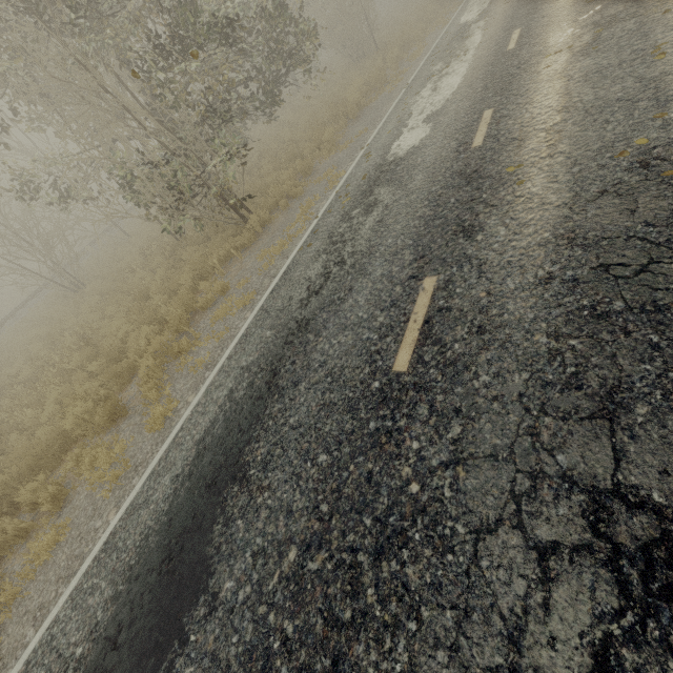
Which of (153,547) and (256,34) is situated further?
(256,34)

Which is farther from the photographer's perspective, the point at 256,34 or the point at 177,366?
the point at 256,34

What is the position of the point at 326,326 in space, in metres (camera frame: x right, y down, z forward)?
(-0.15, -0.15, 4.97)

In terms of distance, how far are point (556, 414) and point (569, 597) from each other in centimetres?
121

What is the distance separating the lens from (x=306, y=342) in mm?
4984

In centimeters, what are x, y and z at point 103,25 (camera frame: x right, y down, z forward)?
(-543, -724, 784)

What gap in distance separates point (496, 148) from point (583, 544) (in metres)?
5.94

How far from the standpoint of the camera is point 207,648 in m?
2.86

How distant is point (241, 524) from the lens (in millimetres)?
3496

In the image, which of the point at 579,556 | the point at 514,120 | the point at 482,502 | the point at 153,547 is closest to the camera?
the point at 579,556

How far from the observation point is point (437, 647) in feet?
7.06

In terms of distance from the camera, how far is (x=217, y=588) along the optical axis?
125 inches

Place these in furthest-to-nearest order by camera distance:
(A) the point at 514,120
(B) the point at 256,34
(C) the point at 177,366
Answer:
1. (B) the point at 256,34
2. (C) the point at 177,366
3. (A) the point at 514,120

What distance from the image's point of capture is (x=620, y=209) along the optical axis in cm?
369

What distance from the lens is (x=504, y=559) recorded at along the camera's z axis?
2270 mm

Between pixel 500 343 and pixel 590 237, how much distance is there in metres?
1.63

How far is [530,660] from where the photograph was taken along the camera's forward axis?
1.93m

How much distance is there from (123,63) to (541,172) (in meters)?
10.7

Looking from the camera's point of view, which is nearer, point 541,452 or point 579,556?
point 579,556

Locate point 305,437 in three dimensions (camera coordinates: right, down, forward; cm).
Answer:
(-35, 115, 380)

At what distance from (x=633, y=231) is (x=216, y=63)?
1629 cm

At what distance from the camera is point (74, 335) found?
480 inches
